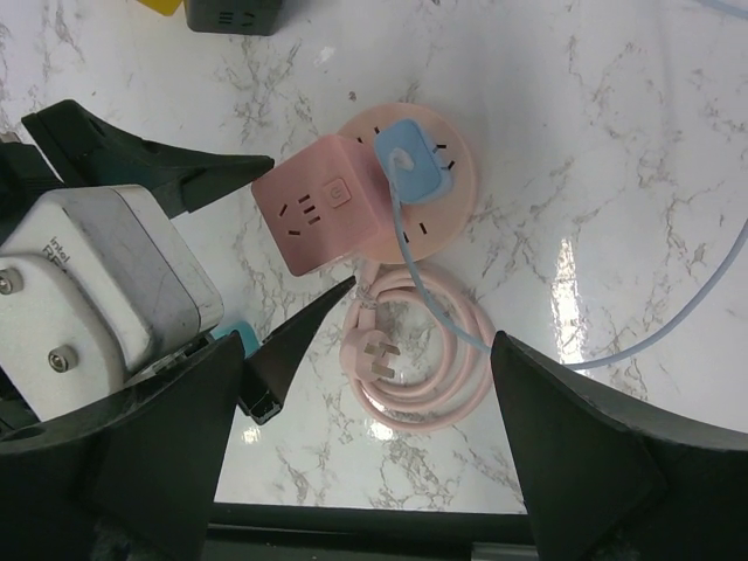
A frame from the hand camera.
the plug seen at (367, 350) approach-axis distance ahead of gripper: 0.099 m
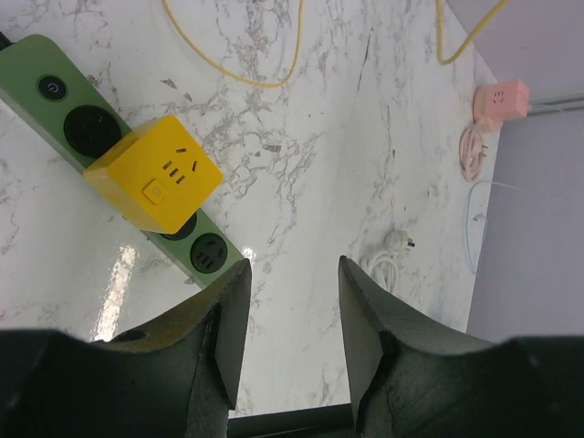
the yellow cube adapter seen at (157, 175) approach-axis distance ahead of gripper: 0.086 m
